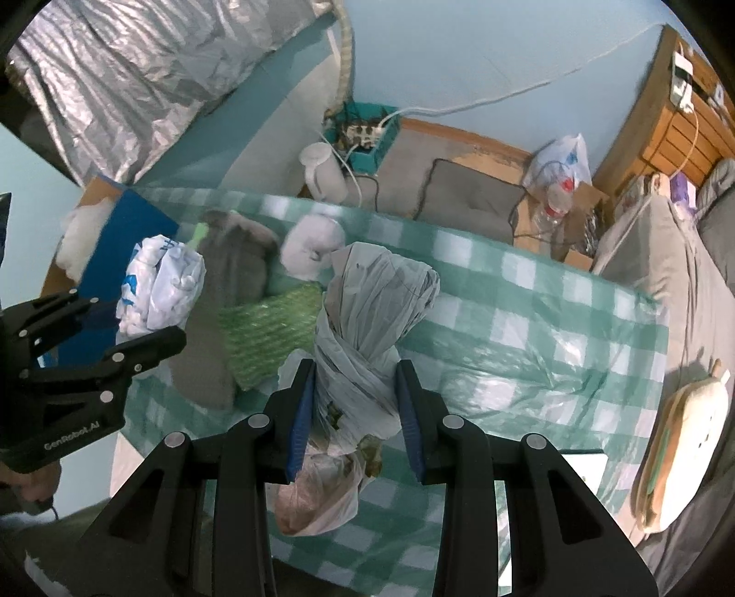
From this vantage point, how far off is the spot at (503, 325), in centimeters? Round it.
The camera is 23 centimeters from the spot at (503, 325).

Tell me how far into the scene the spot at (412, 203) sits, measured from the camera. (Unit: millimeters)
That's 1077 millimeters.

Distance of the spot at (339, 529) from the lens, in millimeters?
202 millimeters, roughly.

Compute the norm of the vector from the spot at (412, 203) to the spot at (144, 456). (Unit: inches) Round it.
Somewhere around 45 inches.

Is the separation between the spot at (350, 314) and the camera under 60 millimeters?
no

